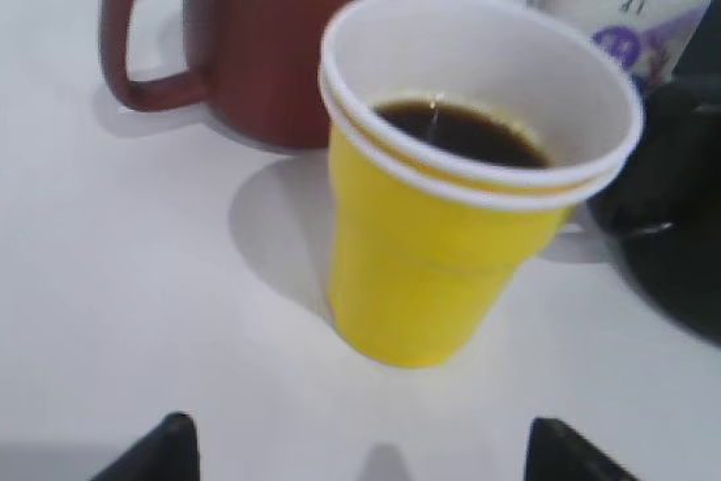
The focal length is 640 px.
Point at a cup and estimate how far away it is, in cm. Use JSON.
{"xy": [425, 275], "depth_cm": 15.4}
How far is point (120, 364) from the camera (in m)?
0.177
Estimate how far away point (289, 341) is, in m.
0.190
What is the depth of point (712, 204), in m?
0.199
